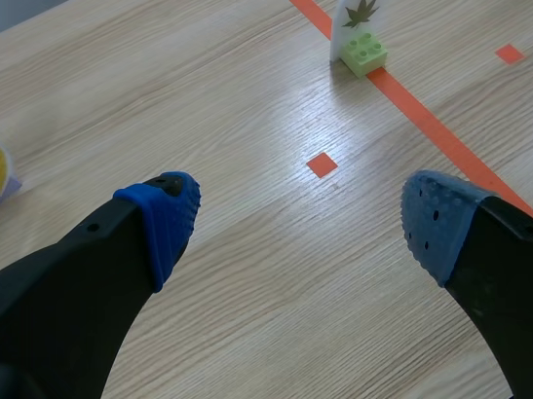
The camera is separated from the green brick near <362, 54> by 14 in.
